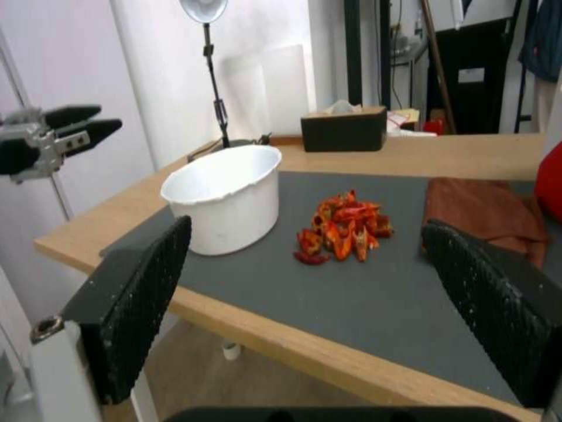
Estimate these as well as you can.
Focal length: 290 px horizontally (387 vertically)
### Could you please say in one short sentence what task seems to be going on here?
A robot seems to be getting ready to handle the pile of red, pepper-like pieces on the table, perhaps to put them in the white tub.

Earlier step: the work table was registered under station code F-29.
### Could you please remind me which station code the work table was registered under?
Station code F-29

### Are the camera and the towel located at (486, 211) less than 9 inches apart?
No.

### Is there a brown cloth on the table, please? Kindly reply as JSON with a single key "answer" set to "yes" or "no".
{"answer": "yes"}

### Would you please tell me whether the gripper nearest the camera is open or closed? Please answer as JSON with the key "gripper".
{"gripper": "open"}

